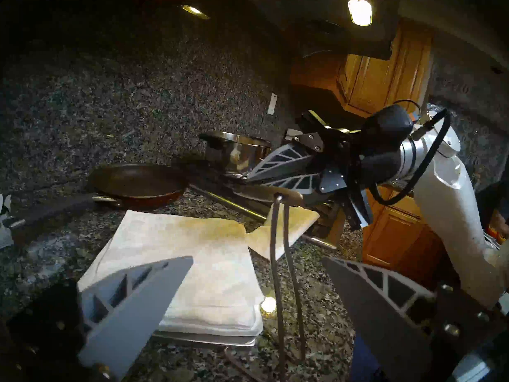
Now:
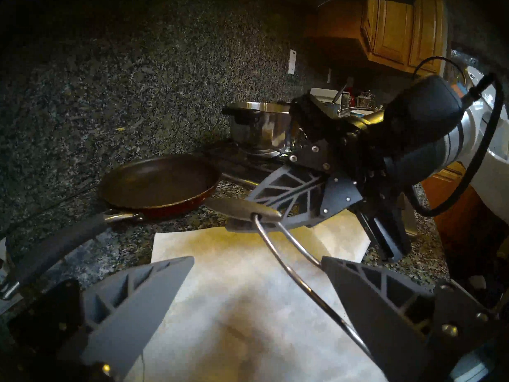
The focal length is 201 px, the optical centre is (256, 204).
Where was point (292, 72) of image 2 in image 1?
[271, 112]
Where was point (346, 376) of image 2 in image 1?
[233, 303]
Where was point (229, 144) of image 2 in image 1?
[203, 164]
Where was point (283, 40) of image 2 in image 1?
[266, 84]
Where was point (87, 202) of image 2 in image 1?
[75, 188]
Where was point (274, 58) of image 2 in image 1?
[256, 99]
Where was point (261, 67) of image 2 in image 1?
[243, 105]
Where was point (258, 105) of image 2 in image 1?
[232, 136]
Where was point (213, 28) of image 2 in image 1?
[205, 67]
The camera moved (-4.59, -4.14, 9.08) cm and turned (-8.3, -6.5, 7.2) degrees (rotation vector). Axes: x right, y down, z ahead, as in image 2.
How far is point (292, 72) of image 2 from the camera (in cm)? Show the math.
In image 1: (271, 112)
Lens distortion: too large to triangulate
Estimated depth ≈ 96.7 cm
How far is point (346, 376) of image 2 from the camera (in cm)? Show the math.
In image 1: (233, 303)
Lens distortion: too large to triangulate
Estimated depth ≈ 10.7 cm
